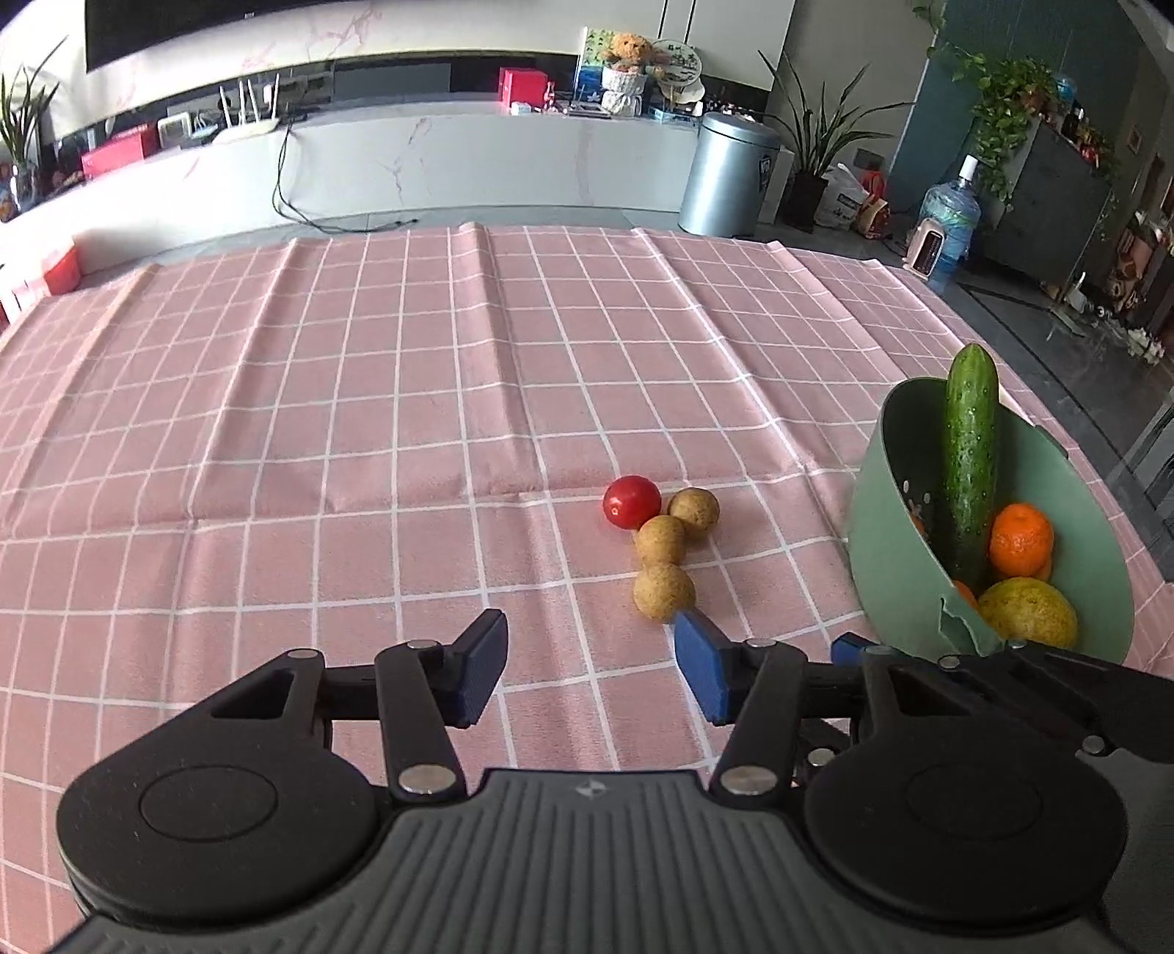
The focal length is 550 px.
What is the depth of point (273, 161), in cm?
115.5
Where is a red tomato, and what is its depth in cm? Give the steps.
Position in the image: (633, 498)
Edges: (607, 518), (654, 484)
Span in pixels = √((654 − 607)² + (518 − 484)²) = 58 px
True span ≈ 2.8 cm
Distance = focal length × true span ÷ span in pixels = 550 × 2.8 ÷ 58 = 26.6 cm
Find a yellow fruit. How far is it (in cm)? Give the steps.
Position in the image: (662, 538)
Edges: (635, 540), (685, 540)
Span in pixels = 685 − 635 = 50 px
True span ≈ 2.3 cm
Distance = focal length × true span ÷ span in pixels = 550 × 2.3 ÷ 50 = 25.3 cm
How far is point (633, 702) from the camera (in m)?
0.214
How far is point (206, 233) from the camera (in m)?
1.220
